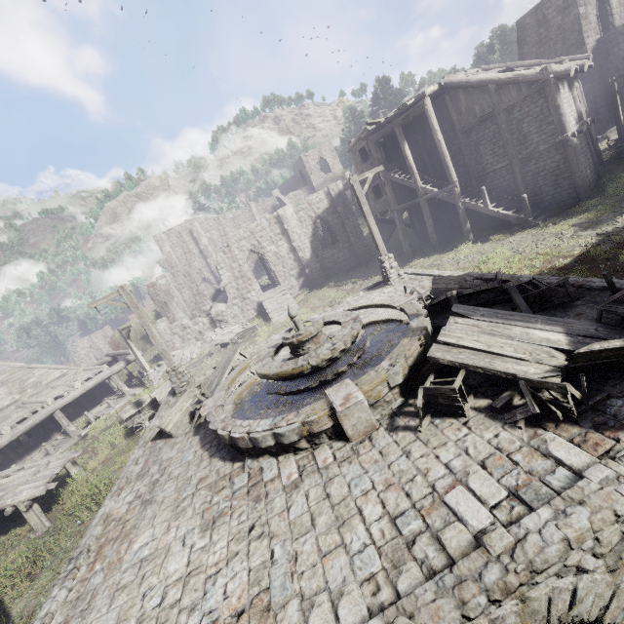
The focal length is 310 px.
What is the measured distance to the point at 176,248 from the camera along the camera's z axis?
44531 mm

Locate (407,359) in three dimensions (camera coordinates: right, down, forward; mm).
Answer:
(1846, 918, 6059)

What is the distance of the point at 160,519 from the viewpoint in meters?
5.98

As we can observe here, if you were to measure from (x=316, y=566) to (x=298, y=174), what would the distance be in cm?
5748

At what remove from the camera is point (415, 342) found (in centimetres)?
633

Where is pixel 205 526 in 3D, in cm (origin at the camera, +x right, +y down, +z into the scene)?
(-181, 362, 528)

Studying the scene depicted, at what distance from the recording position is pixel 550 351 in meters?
4.82

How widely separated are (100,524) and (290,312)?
20.0ft

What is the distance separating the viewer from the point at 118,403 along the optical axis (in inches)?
859

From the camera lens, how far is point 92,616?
461 cm

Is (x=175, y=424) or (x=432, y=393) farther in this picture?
(x=175, y=424)

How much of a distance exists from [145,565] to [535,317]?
7708 mm

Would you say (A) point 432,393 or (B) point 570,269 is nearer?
(A) point 432,393

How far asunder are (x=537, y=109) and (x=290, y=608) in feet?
74.1

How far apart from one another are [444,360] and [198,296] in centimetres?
3519

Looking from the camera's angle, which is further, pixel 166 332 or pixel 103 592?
pixel 166 332

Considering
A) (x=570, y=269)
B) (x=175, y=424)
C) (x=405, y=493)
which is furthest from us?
(x=570, y=269)

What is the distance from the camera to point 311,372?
738 cm

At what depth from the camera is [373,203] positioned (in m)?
24.2

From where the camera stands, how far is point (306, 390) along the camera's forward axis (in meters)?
7.00

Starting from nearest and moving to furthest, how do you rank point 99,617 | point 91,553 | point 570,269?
point 99,617
point 91,553
point 570,269

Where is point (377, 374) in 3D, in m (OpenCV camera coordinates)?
(1.21, 1.16, 5.74)

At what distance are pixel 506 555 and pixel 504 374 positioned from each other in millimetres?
2490
